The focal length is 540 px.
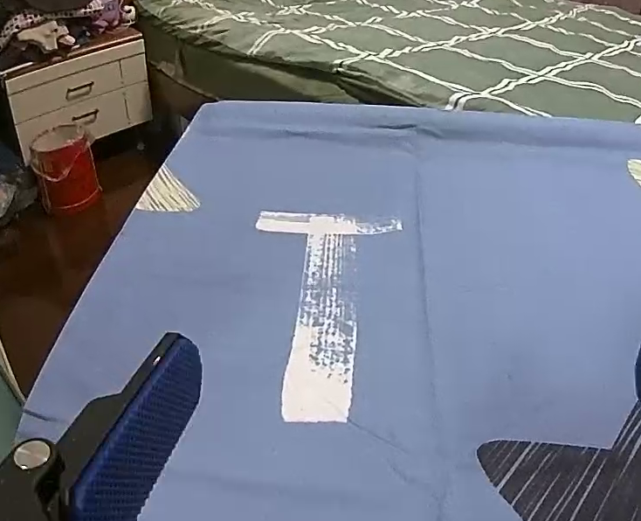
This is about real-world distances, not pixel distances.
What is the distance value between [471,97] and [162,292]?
2.984ft

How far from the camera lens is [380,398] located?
0.309 meters

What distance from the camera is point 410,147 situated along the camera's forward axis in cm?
54.5

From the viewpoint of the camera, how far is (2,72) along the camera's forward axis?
5.297 ft

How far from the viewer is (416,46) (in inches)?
56.30

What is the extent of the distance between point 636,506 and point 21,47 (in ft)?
6.799

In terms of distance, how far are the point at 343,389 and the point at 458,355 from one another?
0.254ft

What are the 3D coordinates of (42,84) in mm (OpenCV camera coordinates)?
(-1050, -598, 1716)

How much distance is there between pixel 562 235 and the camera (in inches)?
16.73

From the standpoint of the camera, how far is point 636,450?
10.16 inches

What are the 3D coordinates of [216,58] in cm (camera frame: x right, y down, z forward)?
(-34.9, -62.8, 160.7)

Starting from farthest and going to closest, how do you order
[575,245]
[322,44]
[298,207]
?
[322,44], [298,207], [575,245]

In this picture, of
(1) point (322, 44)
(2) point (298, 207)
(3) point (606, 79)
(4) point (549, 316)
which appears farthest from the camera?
(1) point (322, 44)

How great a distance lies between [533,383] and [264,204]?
27.4 cm

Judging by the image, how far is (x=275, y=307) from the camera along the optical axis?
37.2 centimetres

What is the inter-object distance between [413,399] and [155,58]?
1.982m

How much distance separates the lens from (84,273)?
5.300 feet

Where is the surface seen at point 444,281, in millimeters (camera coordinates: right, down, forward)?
(91, 16, 387)

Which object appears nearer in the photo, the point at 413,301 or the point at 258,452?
the point at 258,452

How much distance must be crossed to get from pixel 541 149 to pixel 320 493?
1.451 ft

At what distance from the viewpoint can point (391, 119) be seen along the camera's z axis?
0.569m

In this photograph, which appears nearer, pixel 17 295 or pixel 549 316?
pixel 549 316
